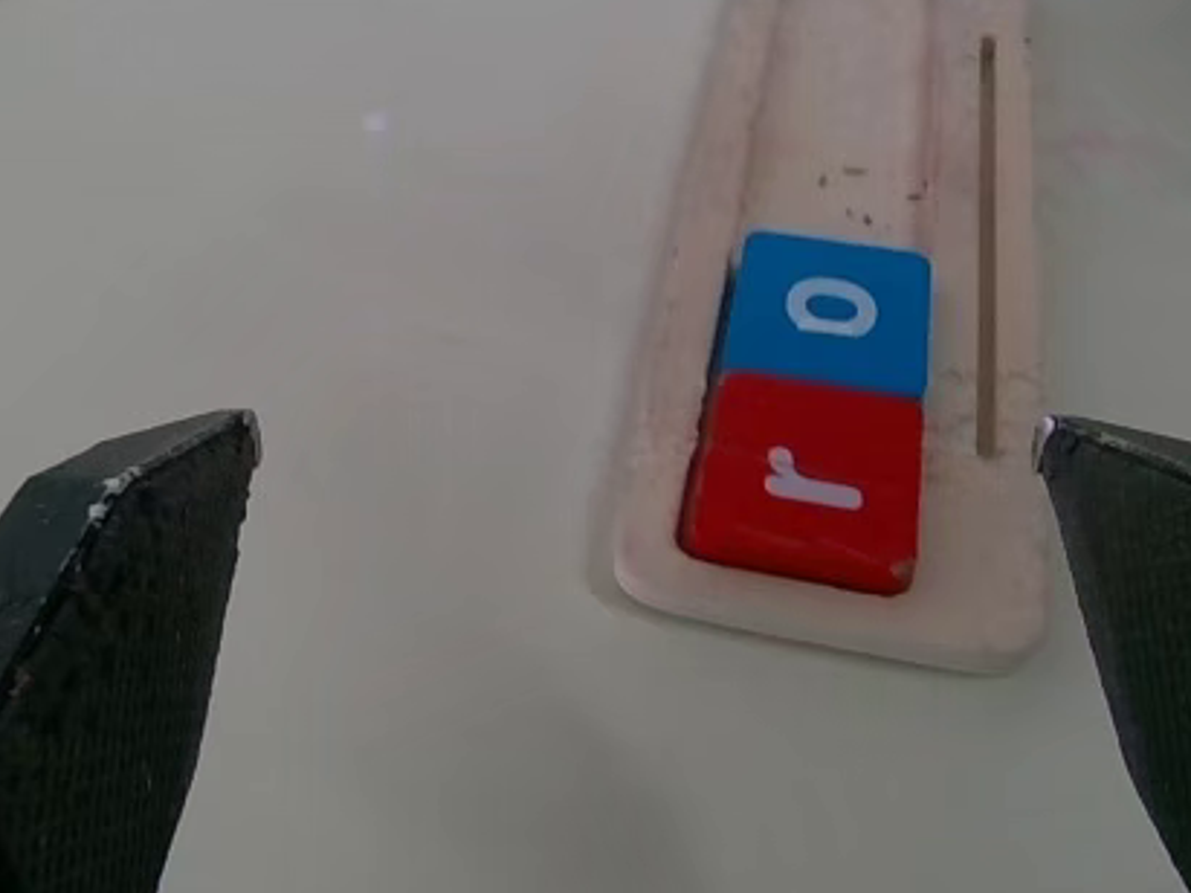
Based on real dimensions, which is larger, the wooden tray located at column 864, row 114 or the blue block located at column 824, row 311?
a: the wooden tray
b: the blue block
a
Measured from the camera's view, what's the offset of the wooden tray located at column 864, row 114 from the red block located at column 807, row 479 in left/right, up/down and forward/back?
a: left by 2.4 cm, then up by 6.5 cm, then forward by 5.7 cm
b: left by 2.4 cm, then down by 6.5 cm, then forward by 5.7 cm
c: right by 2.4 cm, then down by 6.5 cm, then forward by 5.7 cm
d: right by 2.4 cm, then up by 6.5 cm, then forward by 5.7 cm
d
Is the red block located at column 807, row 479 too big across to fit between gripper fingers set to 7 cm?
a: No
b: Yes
a
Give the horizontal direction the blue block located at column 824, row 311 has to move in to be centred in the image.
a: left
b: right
a
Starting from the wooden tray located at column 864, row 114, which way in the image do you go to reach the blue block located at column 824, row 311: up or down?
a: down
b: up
a
